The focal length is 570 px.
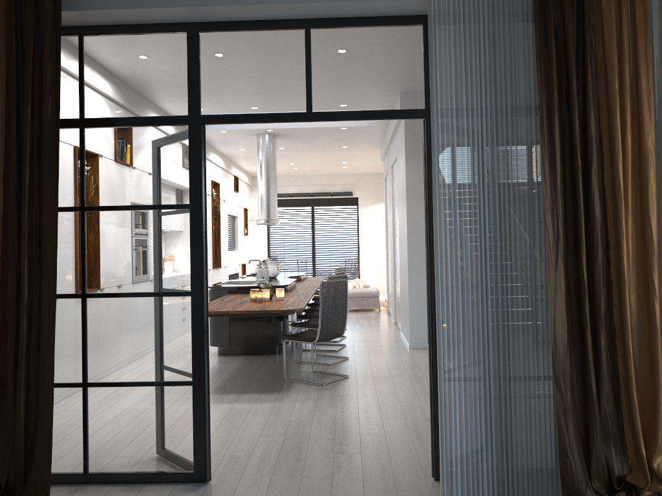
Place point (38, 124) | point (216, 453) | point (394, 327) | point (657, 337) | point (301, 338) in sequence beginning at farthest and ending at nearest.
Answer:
point (394, 327) → point (301, 338) → point (216, 453) → point (38, 124) → point (657, 337)

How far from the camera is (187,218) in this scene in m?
3.37

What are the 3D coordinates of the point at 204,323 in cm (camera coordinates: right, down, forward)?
(-74, 53, 333)

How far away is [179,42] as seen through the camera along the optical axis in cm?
340

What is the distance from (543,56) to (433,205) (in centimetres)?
96

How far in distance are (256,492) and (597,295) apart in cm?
212

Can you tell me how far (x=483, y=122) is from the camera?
3067mm

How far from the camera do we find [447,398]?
9.96ft

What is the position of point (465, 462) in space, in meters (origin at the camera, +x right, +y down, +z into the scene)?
(0.71, 1.21, 3.04)

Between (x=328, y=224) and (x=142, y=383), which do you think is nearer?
(x=142, y=383)

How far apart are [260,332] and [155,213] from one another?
156 inches

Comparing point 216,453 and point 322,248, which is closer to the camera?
point 216,453

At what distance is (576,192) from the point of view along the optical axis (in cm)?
294

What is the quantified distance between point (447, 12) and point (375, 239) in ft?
42.2

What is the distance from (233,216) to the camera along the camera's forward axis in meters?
13.8

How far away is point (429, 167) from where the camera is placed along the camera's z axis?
10.9 feet

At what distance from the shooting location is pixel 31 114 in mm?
3063

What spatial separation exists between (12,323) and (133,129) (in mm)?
1264

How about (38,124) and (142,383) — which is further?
(142,383)

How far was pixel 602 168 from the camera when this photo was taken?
9.89ft

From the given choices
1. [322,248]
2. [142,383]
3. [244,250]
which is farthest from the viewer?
[322,248]

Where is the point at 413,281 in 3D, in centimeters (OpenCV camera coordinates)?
(108, 63, 748)

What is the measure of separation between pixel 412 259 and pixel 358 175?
8.60 m
